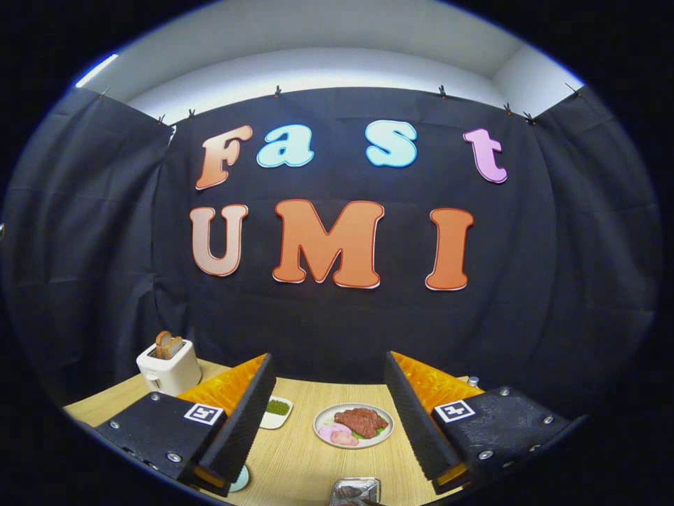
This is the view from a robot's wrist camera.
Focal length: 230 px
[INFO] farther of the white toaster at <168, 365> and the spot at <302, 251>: The spot at <302, 251>.
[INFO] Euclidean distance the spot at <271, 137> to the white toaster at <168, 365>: 96.1 cm.
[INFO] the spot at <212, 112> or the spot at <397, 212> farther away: The spot at <212, 112>.
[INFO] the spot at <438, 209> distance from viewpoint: 70.3 cm.
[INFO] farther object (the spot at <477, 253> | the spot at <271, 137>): The spot at <271, 137>.
